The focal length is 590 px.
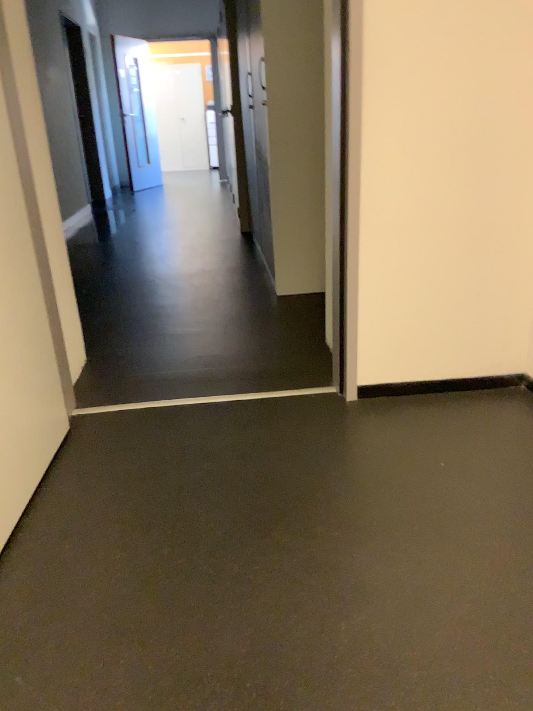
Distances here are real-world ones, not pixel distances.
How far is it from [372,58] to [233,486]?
120cm

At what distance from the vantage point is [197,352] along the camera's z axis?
240cm

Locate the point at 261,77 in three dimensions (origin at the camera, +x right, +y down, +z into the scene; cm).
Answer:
(-2, -128, 279)

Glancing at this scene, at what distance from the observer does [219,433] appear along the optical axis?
178 cm

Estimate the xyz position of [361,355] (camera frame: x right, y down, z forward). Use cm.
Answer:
(31, 3, 191)

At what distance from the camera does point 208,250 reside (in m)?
4.18

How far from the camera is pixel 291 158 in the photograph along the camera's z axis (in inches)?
116

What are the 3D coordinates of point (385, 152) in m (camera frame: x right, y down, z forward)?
(0.35, -0.56, 1.69)

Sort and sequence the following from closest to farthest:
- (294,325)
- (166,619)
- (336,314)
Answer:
(166,619) → (336,314) → (294,325)

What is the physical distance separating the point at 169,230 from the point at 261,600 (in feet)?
13.6

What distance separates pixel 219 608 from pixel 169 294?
7.52 feet

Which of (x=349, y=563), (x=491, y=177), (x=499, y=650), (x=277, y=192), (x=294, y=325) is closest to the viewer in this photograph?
(x=499, y=650)

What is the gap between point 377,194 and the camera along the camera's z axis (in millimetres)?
1730

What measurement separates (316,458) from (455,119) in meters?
1.03

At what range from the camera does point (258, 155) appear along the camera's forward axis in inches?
117

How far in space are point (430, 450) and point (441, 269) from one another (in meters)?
0.57

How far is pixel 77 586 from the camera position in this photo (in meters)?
1.21

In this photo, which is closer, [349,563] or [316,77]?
[349,563]

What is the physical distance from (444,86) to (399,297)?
0.61 metres

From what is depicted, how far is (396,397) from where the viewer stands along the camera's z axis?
6.41 feet

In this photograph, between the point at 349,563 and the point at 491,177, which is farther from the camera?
the point at 491,177

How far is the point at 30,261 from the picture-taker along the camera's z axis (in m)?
1.58

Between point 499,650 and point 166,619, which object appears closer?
point 499,650
